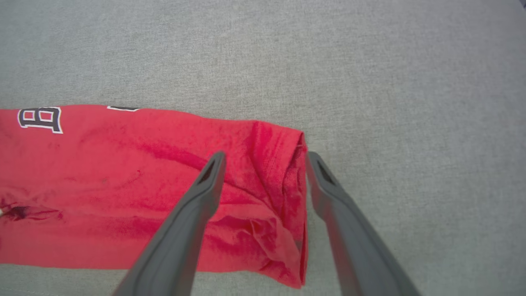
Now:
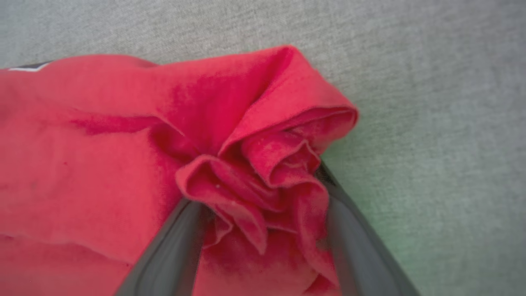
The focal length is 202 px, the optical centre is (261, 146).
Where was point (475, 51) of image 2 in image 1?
[358, 141]
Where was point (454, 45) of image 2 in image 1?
[348, 137]
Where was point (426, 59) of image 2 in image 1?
[334, 142]
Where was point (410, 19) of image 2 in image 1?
[328, 123]
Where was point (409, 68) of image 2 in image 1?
[326, 145]
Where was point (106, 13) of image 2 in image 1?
[171, 88]
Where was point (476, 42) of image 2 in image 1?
[358, 137]
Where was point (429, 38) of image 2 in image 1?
[336, 132]
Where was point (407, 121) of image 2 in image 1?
hidden
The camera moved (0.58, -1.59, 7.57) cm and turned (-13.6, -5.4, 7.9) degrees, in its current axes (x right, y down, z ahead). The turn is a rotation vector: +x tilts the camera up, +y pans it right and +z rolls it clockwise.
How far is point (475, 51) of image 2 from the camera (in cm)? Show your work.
Match in image 1: (358, 141)
Lens distortion: too large to triangulate
Estimated depth ~ 7.5 cm
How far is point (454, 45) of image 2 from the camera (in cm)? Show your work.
Match in image 1: (348, 137)
Lens distortion: too large to triangulate
Estimated depth ~ 7.6 cm
